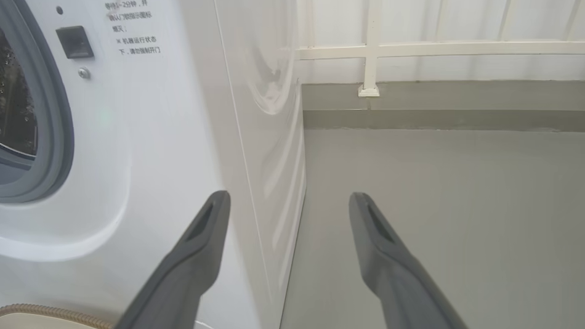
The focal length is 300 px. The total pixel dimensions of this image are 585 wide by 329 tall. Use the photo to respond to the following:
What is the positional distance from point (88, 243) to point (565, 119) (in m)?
1.154

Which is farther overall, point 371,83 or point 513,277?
point 371,83

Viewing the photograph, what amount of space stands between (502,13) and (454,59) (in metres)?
0.185

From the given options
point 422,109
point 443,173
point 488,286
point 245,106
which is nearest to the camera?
point 245,106

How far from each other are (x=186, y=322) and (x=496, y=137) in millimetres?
1004

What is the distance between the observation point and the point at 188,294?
0.227ft

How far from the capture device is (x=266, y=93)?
346 millimetres

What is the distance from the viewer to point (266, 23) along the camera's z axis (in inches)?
12.84

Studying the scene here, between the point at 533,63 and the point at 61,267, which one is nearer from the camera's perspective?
the point at 61,267

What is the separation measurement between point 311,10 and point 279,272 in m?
0.786

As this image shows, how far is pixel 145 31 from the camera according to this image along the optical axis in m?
0.170

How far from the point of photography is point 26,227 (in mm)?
345

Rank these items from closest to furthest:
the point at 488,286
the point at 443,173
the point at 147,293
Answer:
the point at 147,293, the point at 488,286, the point at 443,173

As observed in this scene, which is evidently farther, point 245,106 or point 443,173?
point 443,173

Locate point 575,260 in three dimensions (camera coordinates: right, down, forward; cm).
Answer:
(49.1, 16.7, 53.4)

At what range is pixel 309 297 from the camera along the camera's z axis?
52.1 cm

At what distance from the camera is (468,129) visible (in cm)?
91.6

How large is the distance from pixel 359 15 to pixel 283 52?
597mm

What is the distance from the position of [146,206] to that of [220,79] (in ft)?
0.424

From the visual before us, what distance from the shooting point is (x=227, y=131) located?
0.233 metres

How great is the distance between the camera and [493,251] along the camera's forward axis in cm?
56.8

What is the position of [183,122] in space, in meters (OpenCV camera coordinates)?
(-0.074, -0.029, 0.202)

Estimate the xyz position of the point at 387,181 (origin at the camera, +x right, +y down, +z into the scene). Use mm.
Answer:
(230, 41, 753)
